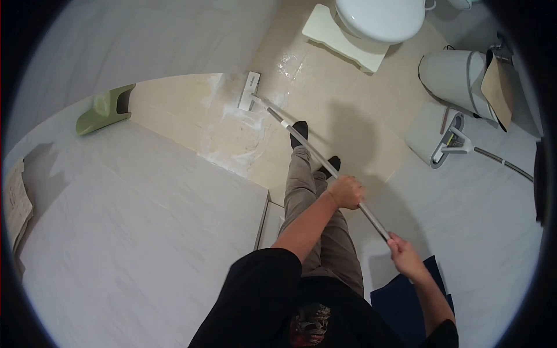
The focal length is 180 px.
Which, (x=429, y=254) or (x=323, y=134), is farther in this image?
(x=323, y=134)

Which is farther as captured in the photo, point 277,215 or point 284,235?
point 277,215

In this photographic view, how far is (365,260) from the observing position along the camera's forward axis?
0.907 meters

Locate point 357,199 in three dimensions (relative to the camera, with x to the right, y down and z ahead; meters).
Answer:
(0.224, 0.048, 0.455)

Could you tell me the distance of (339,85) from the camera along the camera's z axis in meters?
0.828

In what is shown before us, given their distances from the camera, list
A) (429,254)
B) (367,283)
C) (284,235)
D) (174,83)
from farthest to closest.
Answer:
1. (174,83)
2. (367,283)
3. (429,254)
4. (284,235)

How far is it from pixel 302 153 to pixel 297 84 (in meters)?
0.388

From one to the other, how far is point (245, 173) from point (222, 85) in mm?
602

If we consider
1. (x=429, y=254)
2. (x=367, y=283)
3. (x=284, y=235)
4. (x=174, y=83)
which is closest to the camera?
(x=284, y=235)

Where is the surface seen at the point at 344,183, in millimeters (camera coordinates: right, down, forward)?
(189, 3, 470)

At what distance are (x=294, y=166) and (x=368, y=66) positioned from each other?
2.069 feet

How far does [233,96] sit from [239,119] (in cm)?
14.6

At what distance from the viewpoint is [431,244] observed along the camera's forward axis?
21.92 inches

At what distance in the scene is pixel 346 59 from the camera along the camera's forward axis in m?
0.731

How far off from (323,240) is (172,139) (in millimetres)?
1170

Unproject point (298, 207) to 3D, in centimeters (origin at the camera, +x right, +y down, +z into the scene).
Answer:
(8.0, 9.1, 63.2)

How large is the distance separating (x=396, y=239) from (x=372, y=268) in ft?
2.042

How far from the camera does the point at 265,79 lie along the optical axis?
34.07 inches

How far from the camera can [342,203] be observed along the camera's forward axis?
48.8 cm

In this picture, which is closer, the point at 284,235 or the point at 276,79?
the point at 284,235

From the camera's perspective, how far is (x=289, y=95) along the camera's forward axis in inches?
35.18

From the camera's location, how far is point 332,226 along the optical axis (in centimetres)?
67.5

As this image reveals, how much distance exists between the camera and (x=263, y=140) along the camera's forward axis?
3.474 feet
